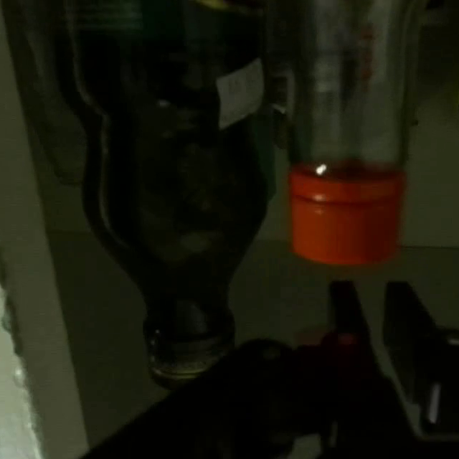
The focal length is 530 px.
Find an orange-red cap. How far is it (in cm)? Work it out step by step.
Position in the image: (346, 210)
Edges: (291, 214), (399, 220)
Size in the image = sqrt((399 - 291)^2 + (220 - 214)^2) = 108 px
Physical size ≈ 2.8 cm
Depth = focal length * physical size / size in the image = 530 * 2.8 / 108 = 13.7 cm
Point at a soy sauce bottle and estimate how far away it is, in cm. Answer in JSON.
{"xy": [165, 77], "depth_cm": 14.9}
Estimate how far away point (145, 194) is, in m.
0.17
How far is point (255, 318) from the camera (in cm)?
39.5
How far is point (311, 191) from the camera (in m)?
0.14
